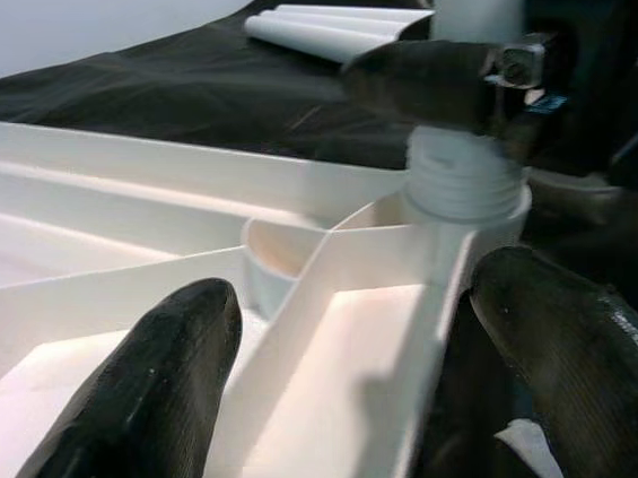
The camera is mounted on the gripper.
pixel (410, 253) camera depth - 0.195 metres
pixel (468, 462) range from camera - 0.144 metres
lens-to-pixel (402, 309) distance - 0.191 metres
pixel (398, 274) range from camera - 0.198 metres
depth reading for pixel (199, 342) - 0.077 metres
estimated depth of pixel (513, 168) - 0.181 metres
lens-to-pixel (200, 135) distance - 0.357 metres
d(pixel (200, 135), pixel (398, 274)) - 0.225 metres
